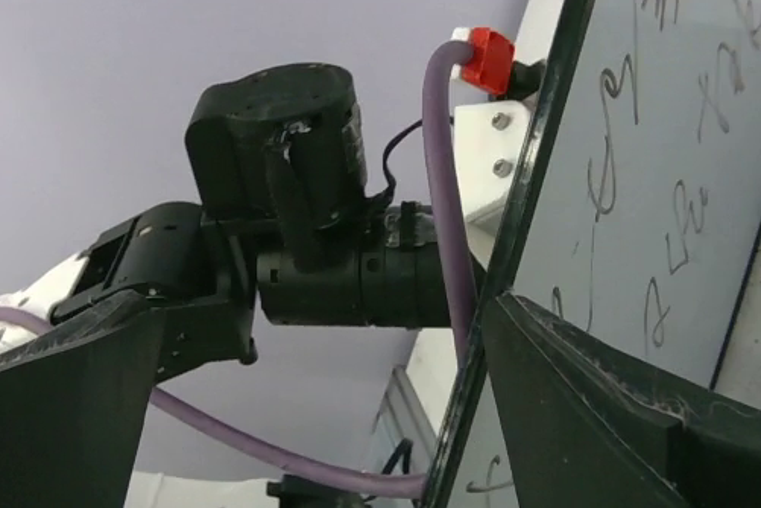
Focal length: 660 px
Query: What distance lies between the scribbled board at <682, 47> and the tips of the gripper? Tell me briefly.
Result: It's 14.2 cm.
